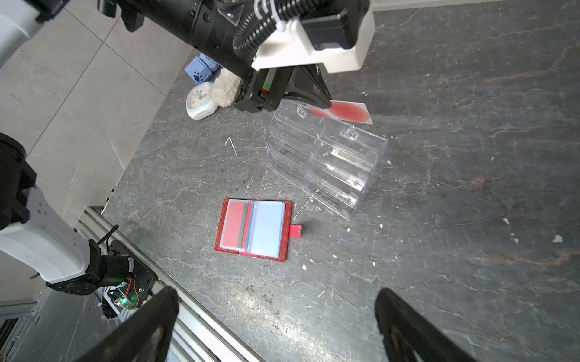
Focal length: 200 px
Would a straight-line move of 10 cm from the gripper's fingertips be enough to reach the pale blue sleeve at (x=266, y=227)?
No
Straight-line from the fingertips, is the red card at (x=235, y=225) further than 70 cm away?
No
